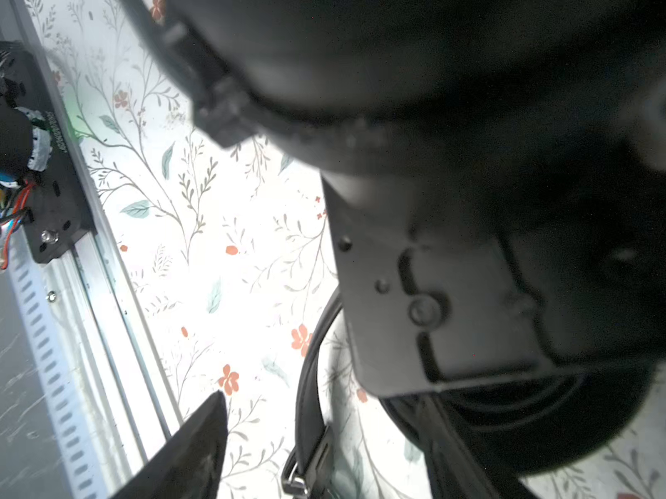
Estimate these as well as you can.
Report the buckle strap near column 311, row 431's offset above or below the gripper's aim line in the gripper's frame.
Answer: The up/down offset of the buckle strap near column 311, row 431 from the tool axis, in the gripper's own frame, is 7.5 cm down.
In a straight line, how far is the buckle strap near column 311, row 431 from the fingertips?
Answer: The buckle strap near column 311, row 431 is located 8.4 cm from the end effector's fingertips.
